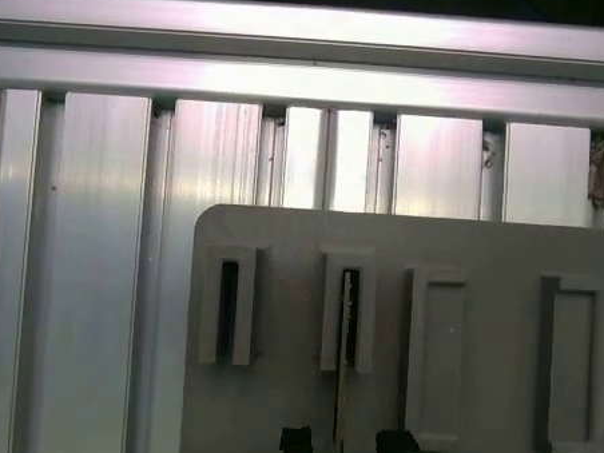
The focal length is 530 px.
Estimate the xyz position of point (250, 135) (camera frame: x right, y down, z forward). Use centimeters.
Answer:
(-1.8, -3.2, 19.2)

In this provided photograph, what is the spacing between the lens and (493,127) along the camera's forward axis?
194mm

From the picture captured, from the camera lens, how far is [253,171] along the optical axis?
0.627 ft

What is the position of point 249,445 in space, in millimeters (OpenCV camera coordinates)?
(-18, 74, 176)

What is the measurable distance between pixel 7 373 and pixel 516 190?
19.3 centimetres

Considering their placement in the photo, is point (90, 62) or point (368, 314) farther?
point (90, 62)

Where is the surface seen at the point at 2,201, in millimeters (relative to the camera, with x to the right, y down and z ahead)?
(-107, -9, 190)

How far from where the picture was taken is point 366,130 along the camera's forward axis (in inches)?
7.58

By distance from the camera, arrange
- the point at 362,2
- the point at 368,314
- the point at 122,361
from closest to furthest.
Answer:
the point at 368,314 < the point at 122,361 < the point at 362,2

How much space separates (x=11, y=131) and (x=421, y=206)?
0.15m

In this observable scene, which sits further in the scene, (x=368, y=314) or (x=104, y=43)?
(x=104, y=43)

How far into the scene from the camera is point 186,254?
18.8cm

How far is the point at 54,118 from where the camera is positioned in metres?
0.20

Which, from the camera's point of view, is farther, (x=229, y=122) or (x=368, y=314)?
(x=229, y=122)

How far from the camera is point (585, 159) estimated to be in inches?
7.51

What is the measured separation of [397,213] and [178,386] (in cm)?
9.8

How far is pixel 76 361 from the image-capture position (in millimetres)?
185

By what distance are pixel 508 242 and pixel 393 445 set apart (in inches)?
3.21

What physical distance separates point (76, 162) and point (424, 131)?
0.13 metres

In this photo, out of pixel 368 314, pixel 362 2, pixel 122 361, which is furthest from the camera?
pixel 362 2

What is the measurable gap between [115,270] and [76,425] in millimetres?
56

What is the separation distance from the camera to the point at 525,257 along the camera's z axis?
7.07 inches

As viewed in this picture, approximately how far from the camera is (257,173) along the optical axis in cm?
19.1
